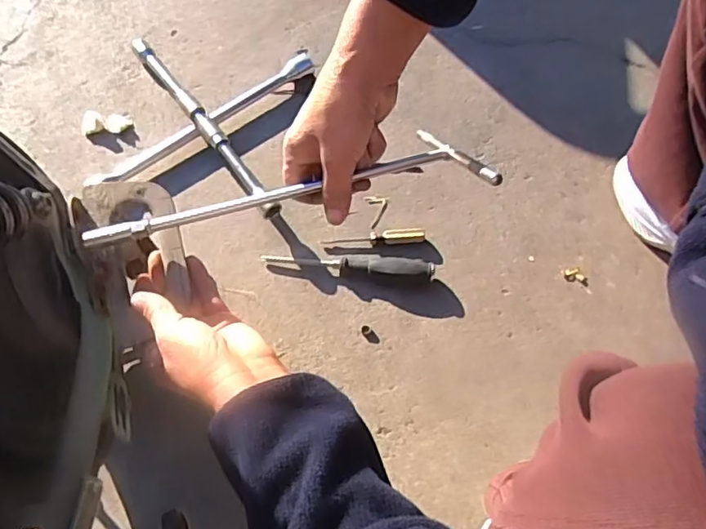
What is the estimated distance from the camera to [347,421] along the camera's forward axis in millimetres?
347

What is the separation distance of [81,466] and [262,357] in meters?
0.135

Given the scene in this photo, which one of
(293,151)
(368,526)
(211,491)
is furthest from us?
(211,491)

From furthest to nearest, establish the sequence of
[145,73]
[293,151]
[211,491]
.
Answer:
[145,73] > [211,491] > [293,151]

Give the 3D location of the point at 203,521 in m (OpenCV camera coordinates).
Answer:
(-0.148, 0.253, 0.556)

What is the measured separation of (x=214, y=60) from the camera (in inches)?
29.21

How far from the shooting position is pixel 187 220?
0.411m

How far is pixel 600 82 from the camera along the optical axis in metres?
0.732

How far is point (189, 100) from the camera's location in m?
0.690

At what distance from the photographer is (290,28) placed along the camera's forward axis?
762 millimetres

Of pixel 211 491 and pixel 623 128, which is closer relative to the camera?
pixel 211 491

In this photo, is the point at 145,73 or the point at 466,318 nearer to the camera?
the point at 466,318

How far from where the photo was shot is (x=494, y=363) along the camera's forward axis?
1.981ft

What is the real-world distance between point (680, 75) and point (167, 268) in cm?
48.1

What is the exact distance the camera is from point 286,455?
0.324 m

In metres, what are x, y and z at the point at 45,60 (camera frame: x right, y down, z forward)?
(-0.402, -0.267, 0.737)

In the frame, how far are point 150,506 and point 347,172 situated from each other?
39.0 centimetres

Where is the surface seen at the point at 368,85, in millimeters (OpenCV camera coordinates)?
(10, -117, 367)

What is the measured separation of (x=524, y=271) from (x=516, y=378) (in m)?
0.122

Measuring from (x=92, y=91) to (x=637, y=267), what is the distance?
0.695 m

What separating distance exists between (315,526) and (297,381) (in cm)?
9.1

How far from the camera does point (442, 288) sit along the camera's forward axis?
631 mm

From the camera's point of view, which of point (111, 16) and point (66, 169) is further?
point (111, 16)
